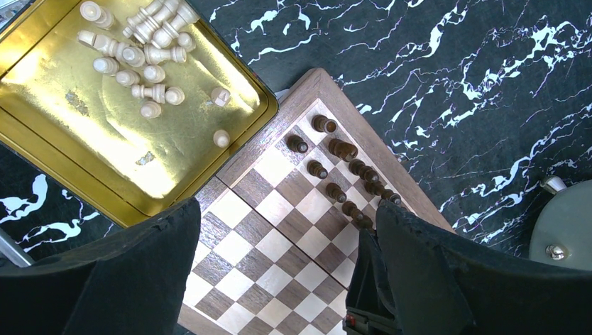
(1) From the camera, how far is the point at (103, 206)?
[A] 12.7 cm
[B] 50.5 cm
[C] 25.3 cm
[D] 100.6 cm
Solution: C
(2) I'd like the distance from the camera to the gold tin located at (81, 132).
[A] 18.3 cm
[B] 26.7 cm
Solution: B
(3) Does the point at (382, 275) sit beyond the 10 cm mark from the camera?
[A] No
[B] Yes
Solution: B
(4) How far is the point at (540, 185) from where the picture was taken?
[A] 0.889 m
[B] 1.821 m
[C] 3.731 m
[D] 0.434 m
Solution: D
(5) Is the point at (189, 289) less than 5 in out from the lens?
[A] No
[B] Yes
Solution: A
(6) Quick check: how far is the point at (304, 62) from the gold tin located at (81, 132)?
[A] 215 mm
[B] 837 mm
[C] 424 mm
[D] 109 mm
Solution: A
